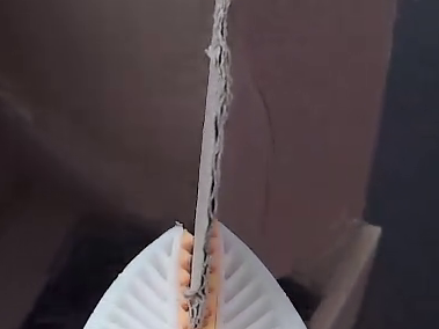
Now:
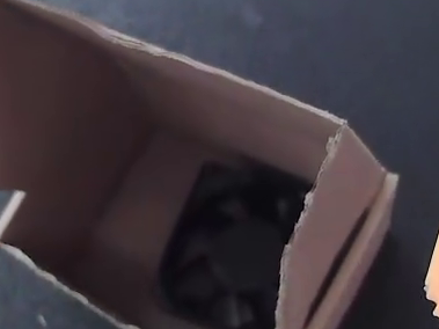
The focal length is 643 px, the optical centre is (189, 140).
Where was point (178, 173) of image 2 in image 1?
[54, 246]
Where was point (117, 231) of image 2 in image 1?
out of view
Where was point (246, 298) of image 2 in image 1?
out of view
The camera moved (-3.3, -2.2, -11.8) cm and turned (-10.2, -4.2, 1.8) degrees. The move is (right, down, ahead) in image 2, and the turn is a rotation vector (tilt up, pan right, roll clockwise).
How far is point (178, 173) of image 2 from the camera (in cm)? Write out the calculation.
Same point in image 1: (54, 246)
Lens distortion: too large to triangulate
Depth by eye ≈ 41.1 cm
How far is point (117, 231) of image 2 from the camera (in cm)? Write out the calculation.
Same point in image 1: out of view, so can't triangulate
Depth by eye ≈ 40.4 cm
